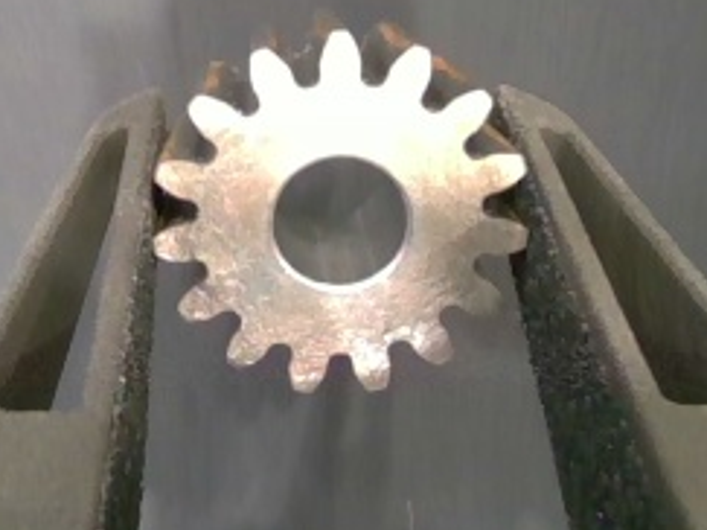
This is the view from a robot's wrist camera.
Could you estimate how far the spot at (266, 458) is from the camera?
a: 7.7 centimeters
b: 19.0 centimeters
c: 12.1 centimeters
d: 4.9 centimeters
b
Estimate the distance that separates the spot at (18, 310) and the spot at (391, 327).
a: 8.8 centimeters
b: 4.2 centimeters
b
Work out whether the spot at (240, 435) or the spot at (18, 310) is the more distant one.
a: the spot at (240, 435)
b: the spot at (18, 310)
a
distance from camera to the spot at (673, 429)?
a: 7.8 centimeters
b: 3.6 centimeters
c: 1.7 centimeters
a
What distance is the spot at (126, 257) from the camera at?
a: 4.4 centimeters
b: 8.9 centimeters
b
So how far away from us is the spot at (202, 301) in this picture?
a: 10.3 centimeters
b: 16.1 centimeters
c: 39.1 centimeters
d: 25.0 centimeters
a
